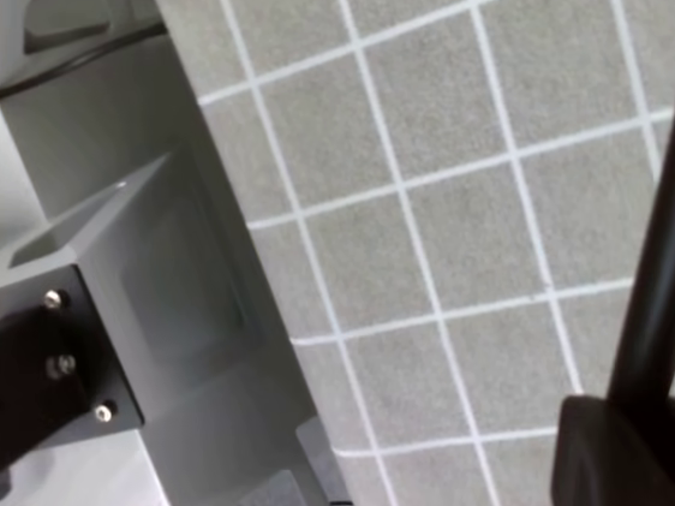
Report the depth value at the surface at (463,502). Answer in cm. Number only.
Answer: 27.4
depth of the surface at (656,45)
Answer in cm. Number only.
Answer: 20.1
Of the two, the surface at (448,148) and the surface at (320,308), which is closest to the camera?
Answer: surface at (448,148)
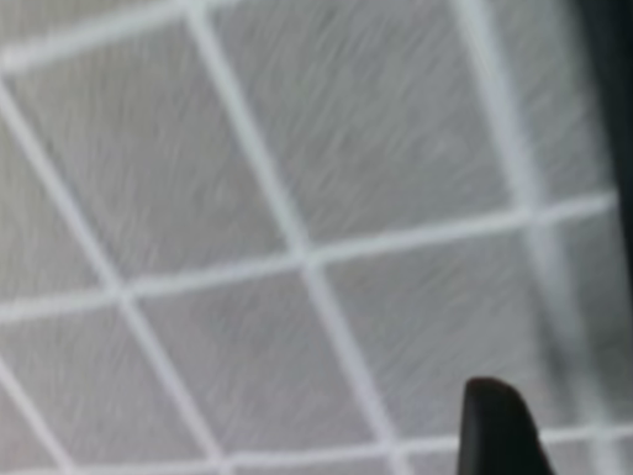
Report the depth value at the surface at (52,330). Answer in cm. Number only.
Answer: 14.3
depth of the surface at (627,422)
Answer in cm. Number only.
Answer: 13.1
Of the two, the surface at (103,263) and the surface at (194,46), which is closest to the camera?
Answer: surface at (194,46)
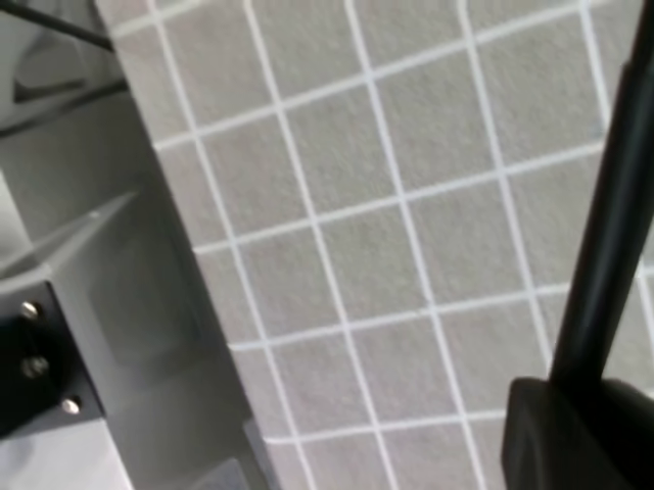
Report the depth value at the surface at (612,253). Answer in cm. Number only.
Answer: 8.9
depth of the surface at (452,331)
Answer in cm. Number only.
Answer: 24.9
